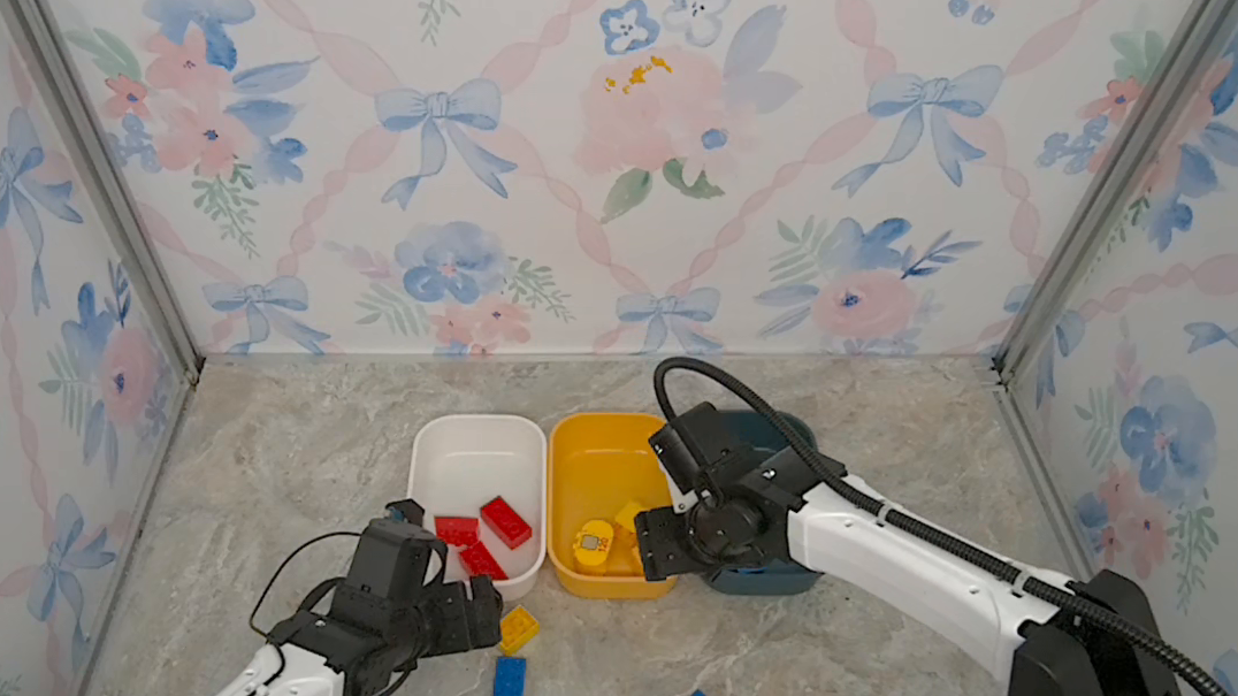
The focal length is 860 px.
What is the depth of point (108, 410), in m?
1.071
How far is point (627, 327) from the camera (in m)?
1.230
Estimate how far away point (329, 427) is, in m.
1.154
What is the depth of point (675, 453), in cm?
72.4
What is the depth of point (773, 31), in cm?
91.8
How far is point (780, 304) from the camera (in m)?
1.196
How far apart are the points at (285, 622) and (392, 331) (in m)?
0.663
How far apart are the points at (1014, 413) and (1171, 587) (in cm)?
34.0
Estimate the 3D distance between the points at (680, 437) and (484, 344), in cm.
59.2
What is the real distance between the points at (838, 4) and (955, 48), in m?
0.145
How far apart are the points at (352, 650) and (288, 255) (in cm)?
67.9
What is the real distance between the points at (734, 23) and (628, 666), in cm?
70.1
